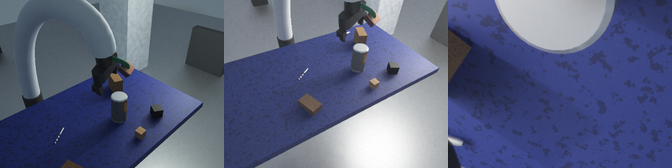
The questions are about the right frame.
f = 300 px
The direct distance between the plug at (x=451, y=137) and the spot at pixel (x=653, y=158) works out to 26.8 cm.
The distance from the camera to the plug at (x=451, y=137) is 41.5 cm.
As far as I can tell, the spot at pixel (x=574, y=98) is 33.7 cm from the camera.
The scene depth at the spot at pixel (x=644, y=130) is 33.3 cm.
Measured from the camera, the closer of the spot at pixel (x=492, y=164) and the spot at pixel (x=653, y=158) is the spot at pixel (x=653, y=158).
The range from the camera to the spot at pixel (x=612, y=152) is 36.3 cm.
The distance from the spot at pixel (x=492, y=164) to the spot at pixel (x=644, y=130) is 22.8 cm.
The 3D distance between the spot at pixel (x=574, y=98) and the spot at pixel (x=612, y=152) comes to 8.9 cm.
